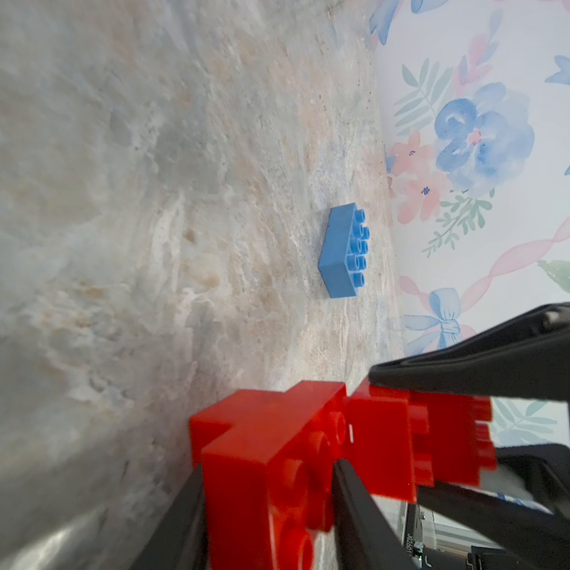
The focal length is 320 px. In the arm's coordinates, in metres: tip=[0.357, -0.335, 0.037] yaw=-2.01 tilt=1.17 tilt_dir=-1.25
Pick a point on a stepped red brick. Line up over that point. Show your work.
Stepped red brick: at (416, 444)
Spot straight below the gripper: (205, 458)
Offset right in the image ≈ 0.037 m
Offset up in the image ≈ 0.003 m
Image right, in the arm's axes = (cos(yaw), sin(yaw)) = (cos(-2.01), sin(-2.01)) = (-0.425, -0.905)
Image up, in the arm's axes = (-sin(yaw), cos(yaw)) = (0.905, -0.425)
Move = offset right * image right + offset up * image up = 0.037 * (-0.425, -0.905) + 0.003 * (0.905, -0.425) = (-0.013, -0.035) m
New position = tip + move = (0.357, -0.335) + (-0.013, -0.035) = (0.344, -0.370) m
Distance to move = sqrt((-0.013)^2 + (-0.035)^2) = 0.037 m
Lined up before moving (within 0.02 m)? 0.037 >= 0.02, so no
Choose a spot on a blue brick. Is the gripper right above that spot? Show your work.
Blue brick: at (342, 252)
Spot straight below the gripper: (205, 458)
Offset right in the image ≈ 0.110 m
Offset up in the image ≈ 0.097 m
Image right, in the arm's axes = (cos(yaw), sin(yaw)) = (cos(-2.01), sin(-2.01)) = (-0.425, -0.905)
Image up, in the arm's axes = (-sin(yaw), cos(yaw)) = (0.905, -0.425)
Move = offset right * image right + offset up * image up = 0.110 * (-0.425, -0.905) + 0.097 * (0.905, -0.425) = (0.041, -0.141) m
New position = tip + move = (0.357, -0.335) + (0.041, -0.141) = (0.398, -0.476) m
Distance to move = sqrt(0.041^2 + (-0.141)^2) = 0.147 m
Lined up (within 0.02 m)? 0.147 >= 0.02, so no
